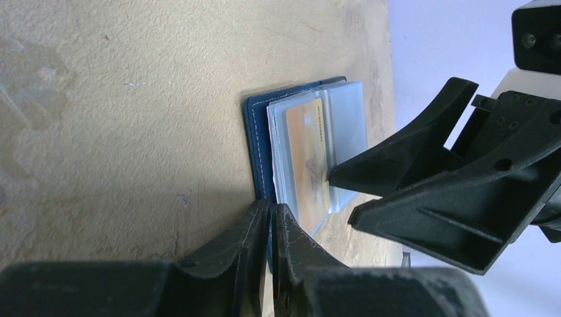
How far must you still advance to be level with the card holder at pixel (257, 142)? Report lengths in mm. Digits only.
24
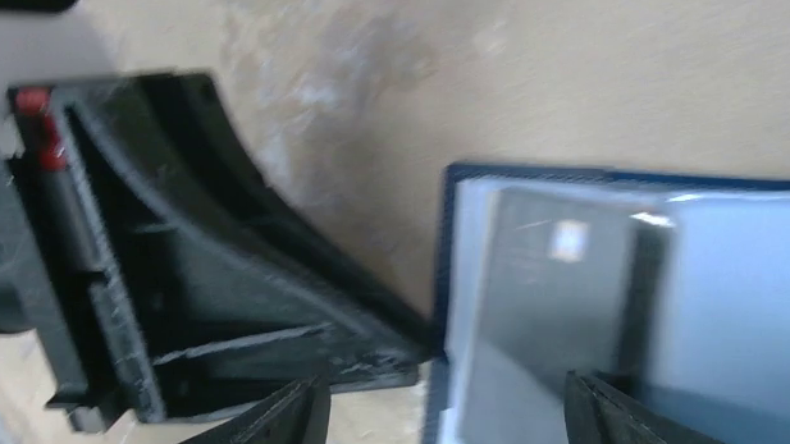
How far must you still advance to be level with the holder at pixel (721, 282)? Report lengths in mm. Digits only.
13
